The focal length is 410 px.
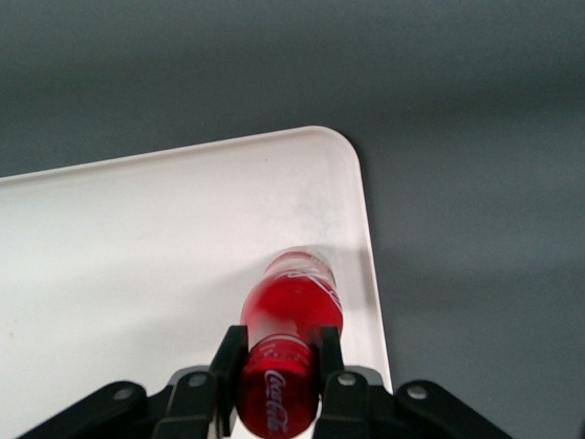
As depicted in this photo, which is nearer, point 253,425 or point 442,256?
point 253,425

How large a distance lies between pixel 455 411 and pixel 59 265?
329mm

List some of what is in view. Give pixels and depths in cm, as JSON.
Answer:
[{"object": "bottle", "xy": [282, 361], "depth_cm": 13.2}]

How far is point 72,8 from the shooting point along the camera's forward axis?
1.025ft

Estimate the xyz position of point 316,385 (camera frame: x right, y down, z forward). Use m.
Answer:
(0.008, 0.054, 0.134)

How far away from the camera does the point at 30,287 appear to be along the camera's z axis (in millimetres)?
335

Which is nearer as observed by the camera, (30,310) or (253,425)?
(253,425)

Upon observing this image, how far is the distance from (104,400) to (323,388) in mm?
60

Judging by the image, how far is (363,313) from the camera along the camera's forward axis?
319 millimetres

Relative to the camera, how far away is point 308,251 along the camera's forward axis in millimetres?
305

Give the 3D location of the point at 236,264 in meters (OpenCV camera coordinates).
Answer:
(-0.044, 0.036, 0.322)

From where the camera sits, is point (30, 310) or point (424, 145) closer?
point (424, 145)

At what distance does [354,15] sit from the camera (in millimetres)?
300

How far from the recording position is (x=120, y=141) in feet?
1.048

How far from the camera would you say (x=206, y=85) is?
1.022ft

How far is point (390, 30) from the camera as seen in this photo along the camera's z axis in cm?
29.9

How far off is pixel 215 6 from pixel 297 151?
128 millimetres
